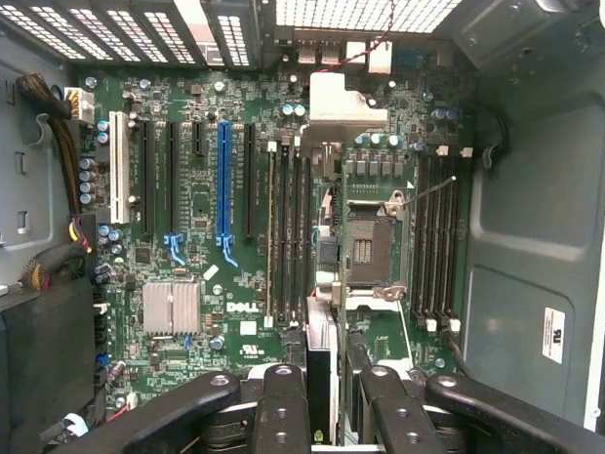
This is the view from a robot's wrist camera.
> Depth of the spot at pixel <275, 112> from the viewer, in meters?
roughly 0.312 meters
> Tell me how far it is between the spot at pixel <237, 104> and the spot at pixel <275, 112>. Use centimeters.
roughly 3.1 centimeters
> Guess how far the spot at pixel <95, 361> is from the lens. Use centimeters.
roughly 30.1 centimeters
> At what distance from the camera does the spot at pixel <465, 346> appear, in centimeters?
roughly 33.1 centimeters
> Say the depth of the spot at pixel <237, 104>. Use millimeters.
roughly 310 millimeters
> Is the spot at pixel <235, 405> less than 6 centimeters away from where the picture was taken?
no
